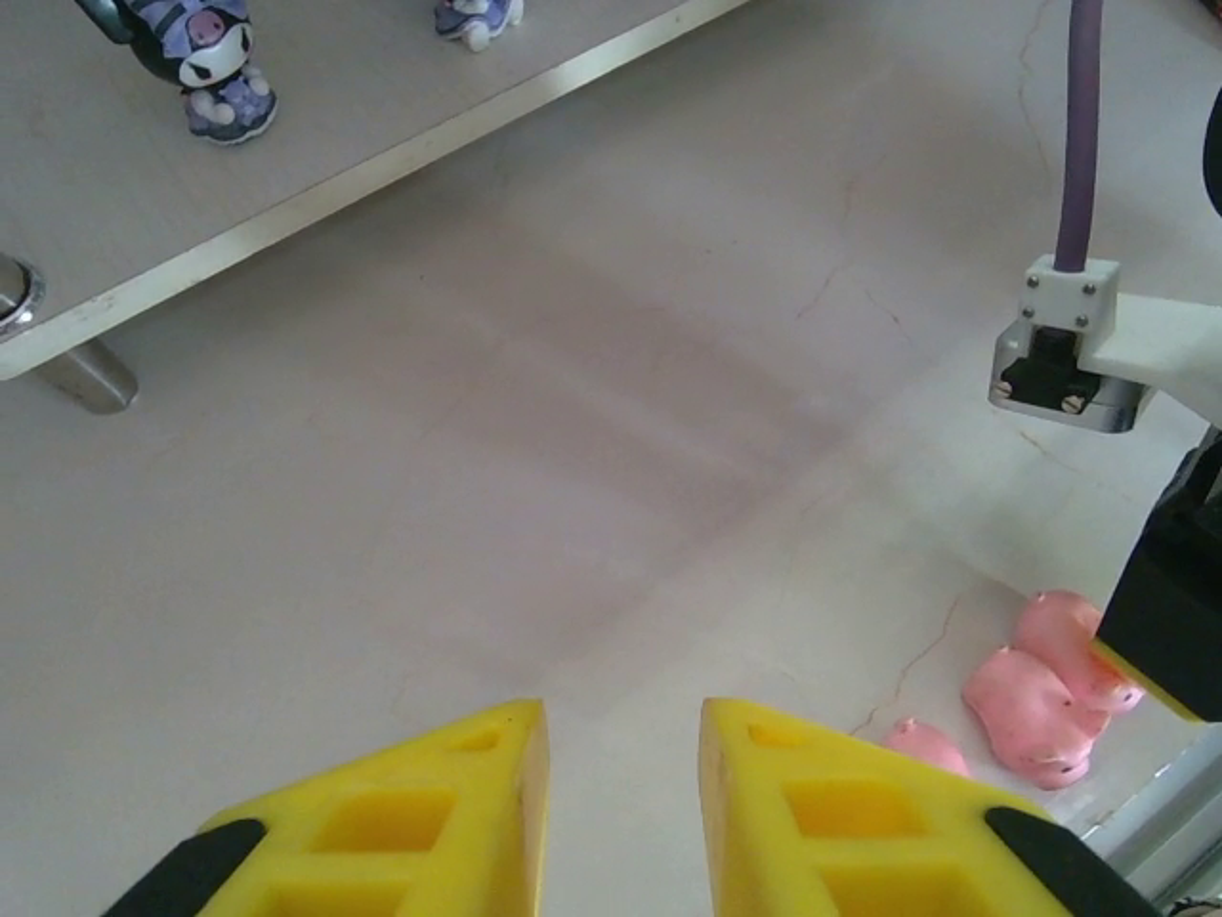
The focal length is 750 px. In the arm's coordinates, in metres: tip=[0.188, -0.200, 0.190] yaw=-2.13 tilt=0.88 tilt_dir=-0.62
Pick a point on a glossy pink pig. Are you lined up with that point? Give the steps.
Glossy pink pig: pixel (909, 736)
Going straight down, the gripper lands at: (587, 779)
Gap right in the image: about 0.104 m
Gap up in the image: about 0.012 m
Image right, in the arm's axes = (cos(yaw), sin(yaw)) = (cos(-2.13), sin(-2.13)) = (-0.531, -0.848)
Image up, in the arm's axes = (-sin(yaw), cos(yaw)) = (0.848, -0.531)
Move = gap right * image right + gap up * image up = 0.104 * (-0.531, -0.848) + 0.012 * (0.848, -0.531) = (-0.045, -0.095) m
Target = tip + move = (0.188, -0.200) + (-0.045, -0.095) = (0.143, -0.295) m
Distance to move = sqrt((-0.045)^2 + (-0.095)^2) = 0.105 m
Lined up (within 0.02 m)? 0.105 >= 0.02, so no
